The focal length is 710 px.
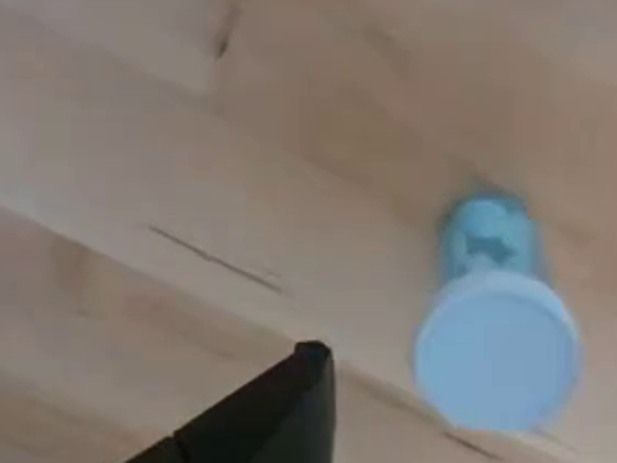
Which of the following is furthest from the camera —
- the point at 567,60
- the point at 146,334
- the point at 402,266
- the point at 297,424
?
the point at 146,334

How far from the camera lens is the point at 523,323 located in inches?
4.30

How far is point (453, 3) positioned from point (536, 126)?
0.032 metres

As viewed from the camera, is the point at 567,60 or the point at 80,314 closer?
the point at 567,60

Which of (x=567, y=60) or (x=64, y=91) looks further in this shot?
(x=64, y=91)

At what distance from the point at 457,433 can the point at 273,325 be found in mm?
56

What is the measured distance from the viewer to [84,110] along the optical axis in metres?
0.181

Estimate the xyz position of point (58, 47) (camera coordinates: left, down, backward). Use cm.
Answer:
(5.5, -4.2, -17.7)

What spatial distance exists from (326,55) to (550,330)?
0.275 ft

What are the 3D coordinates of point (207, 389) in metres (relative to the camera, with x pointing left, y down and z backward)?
(0.026, 0.042, -0.199)

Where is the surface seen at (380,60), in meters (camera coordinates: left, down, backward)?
(-0.016, -0.038, -0.159)

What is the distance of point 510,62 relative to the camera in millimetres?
152

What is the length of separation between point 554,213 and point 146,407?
0.122 meters

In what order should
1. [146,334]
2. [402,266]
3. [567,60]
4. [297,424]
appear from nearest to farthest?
[297,424] → [567,60] → [402,266] → [146,334]

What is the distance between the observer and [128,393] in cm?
20.5

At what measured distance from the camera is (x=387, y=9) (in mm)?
156

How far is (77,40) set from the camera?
0.176 m

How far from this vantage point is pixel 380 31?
0.517 feet

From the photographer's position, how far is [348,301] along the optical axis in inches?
7.11

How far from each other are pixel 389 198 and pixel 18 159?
0.296 ft

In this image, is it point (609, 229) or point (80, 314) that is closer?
point (609, 229)

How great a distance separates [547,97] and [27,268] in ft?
0.449

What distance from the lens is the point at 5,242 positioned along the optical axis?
19.8 centimetres
